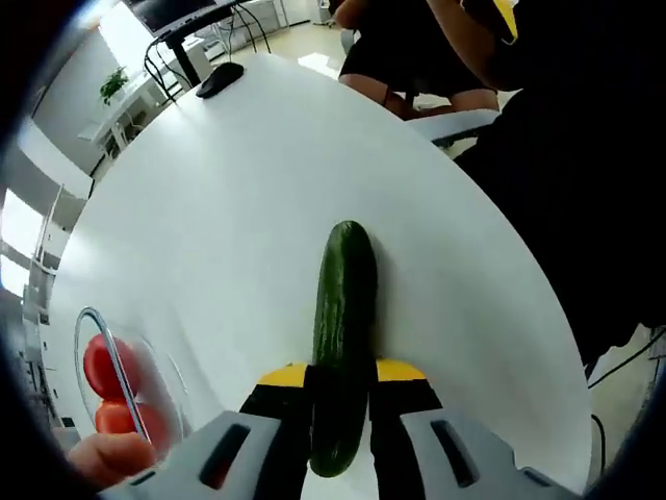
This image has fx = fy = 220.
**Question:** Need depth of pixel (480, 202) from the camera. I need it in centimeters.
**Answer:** 15 centimeters

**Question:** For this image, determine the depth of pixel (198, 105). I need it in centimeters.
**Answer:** 25 centimeters

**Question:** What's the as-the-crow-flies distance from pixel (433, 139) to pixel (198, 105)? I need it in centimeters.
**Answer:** 39 centimeters

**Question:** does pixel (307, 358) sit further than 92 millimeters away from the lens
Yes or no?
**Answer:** Yes

